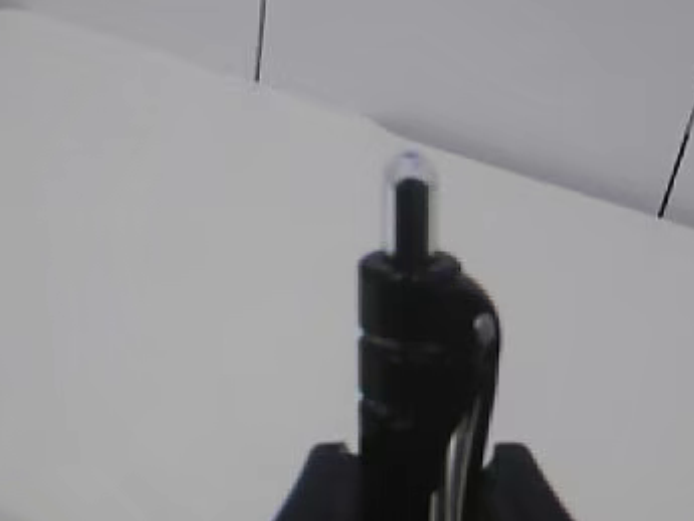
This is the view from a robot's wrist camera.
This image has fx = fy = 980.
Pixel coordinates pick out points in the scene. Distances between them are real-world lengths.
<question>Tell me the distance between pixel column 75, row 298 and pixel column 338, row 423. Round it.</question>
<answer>0.19 m</answer>
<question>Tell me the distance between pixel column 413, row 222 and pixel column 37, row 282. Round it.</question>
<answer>0.55 m</answer>
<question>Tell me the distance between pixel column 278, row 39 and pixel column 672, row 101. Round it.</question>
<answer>0.37 m</answer>
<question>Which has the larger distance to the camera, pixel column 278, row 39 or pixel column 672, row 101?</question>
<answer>Pixel column 278, row 39</answer>
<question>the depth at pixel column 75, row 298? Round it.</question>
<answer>0.61 m</answer>
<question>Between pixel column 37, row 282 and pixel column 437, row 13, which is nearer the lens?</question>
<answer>Pixel column 37, row 282</answer>
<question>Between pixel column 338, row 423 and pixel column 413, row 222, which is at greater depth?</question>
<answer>Pixel column 338, row 423</answer>
